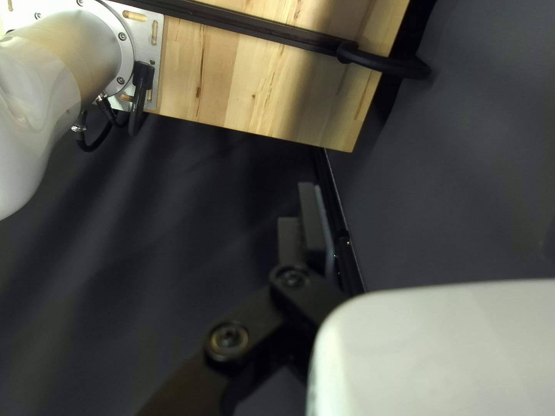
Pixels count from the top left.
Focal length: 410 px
pixel x=451, y=246 depth value:
51 centimetres
farther from lens, pixel x=240, y=124 or pixel x=338, y=393:
pixel x=240, y=124
more distant of pixel x=366, y=343 / pixel x=408, y=176:
pixel x=408, y=176
pixel x=366, y=343 / pixel x=240, y=124 distance:
53 centimetres
pixel x=121, y=366 depth from viewpoint:
53 centimetres
pixel x=451, y=246–pixel x=408, y=176 distance:
14 centimetres
pixel x=28, y=63 camera distance:
33 centimetres
